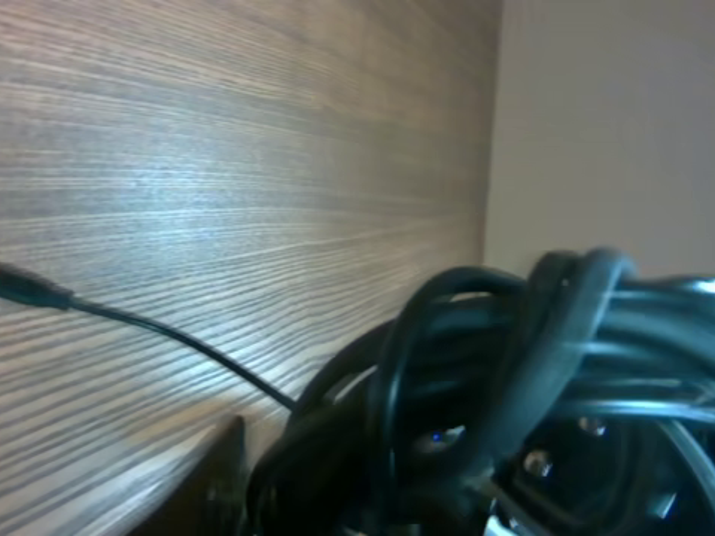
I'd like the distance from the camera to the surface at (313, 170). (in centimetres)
Estimated at 42.9 centimetres.
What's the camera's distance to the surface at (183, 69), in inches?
11.6 inches from the camera.
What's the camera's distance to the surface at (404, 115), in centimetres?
It's roughly 57.1 centimetres from the lens.
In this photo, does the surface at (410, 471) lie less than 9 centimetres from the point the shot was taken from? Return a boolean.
true
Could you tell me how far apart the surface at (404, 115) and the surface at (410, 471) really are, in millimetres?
Just about 544 millimetres.
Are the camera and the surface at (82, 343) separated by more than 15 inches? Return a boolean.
false
